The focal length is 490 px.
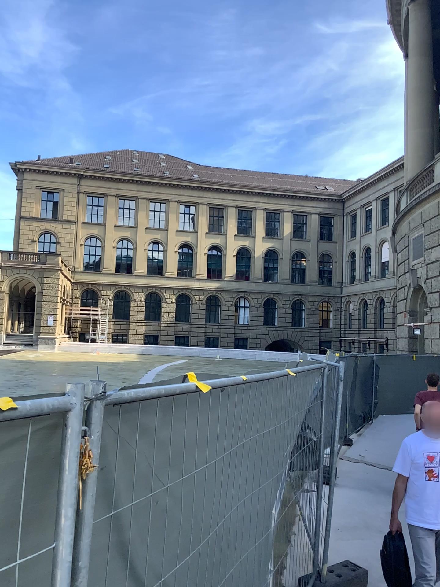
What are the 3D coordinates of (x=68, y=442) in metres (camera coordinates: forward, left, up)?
(1.12, 0.34, -0.36)

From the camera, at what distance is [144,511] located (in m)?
1.85

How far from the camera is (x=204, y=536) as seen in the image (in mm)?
2275

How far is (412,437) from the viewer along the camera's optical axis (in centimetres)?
369

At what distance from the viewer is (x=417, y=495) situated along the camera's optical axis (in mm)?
3641

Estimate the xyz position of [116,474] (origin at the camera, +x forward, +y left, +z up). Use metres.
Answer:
(1.45, 0.30, -0.56)

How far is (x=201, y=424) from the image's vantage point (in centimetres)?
209

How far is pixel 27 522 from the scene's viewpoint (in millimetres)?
1217

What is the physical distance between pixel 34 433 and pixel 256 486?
1.94 m

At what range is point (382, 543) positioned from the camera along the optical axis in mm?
3781

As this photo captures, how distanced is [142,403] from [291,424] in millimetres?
1911

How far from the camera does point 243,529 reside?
2.90 m

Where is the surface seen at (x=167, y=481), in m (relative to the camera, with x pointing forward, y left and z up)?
(1.89, 0.20, -0.75)

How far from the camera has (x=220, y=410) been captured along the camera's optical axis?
2.21 m
